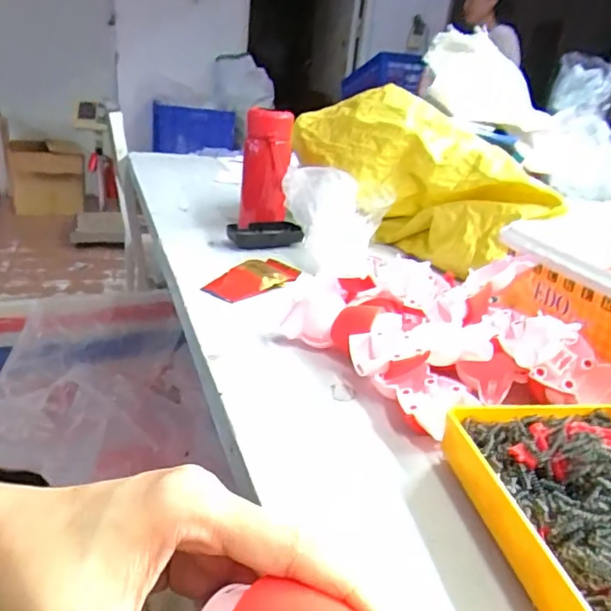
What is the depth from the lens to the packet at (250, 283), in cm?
62.6
